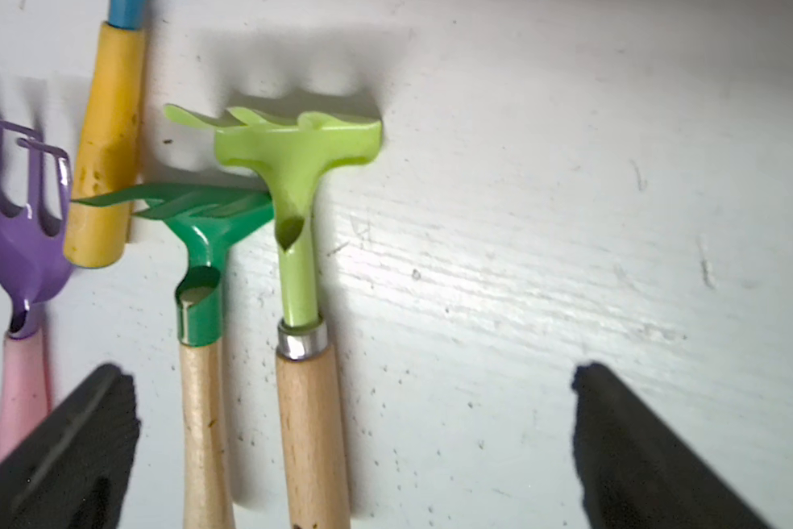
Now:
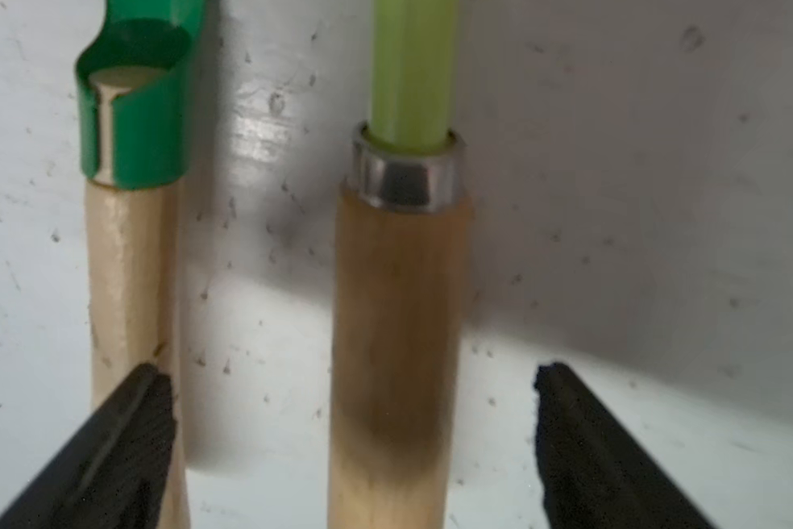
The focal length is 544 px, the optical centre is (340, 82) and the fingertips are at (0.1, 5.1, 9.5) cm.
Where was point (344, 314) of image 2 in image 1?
[283, 406]
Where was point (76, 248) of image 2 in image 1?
[178, 373]
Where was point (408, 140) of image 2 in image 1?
[299, 324]
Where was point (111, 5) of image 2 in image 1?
[190, 260]
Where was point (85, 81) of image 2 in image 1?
[177, 298]
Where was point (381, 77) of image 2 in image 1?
[285, 298]
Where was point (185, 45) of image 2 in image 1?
[219, 277]
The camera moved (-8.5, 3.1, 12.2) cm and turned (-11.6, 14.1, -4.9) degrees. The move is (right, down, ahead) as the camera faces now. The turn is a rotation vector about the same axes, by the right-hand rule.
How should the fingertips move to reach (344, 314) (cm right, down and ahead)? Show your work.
In image 1: (283, 406)
Lens distortion: small
Corrected for the turn = (283, 406) rotated by (11.6, -14.1, 4.9) degrees = (130, 274)
Disparity in x = 130 - 344 = -214 px
Pixels from centre = 130 - 340 = -210 px
Depth = (focal length · move right - pixels from centre · move ahead) / disparity = (544 · (-8.5) - (-210) · 12.2) / (-214) = (-4624 - (-2562)) / (-214) = -2062 / (-214) = 9.6 cm
Right of the camera ≈ 0.1 cm
Down from the camera ≈ 3.8 cm
From the fingertips = (right, down, depth) - fingertips = (0.1, 3.8, 9.6) - (0.1, 5.1, 9.5) = (0.0, -1.3, 0.1) cm
Would the fingertips close on that exact spot? maybe
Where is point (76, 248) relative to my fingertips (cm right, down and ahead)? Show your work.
In image 1: (178, 373)
Lens distortion: small
Corrected for the turn = (178, 373) rotated by (11.6, -14.1, 4.9) degrees = (17, 247)
Disparity in x = 17 - 76 = -59 px
Pixels from centre = 17 - 340 = -323 px
Depth = (focal length · move right - pixels from centre · move ahead) / disparity = (544 · (-8.5) - (-323) · 12.2) / (-59) = (-4624 - (-3940.6)) / (-59) = -683.4 / (-59) = 11.6 cm
Right of the camera ≈ -5.6 cm
Down from the camera ≈ 3.3 cm
From the fingertips = (right, down, depth) - fingertips = (-5.6, 3.3, 11.6) - (0.1, 5.1, 9.5) = (-5.7, -1.8, 2.1) cm
Would the fingertips close on that exact spot? no
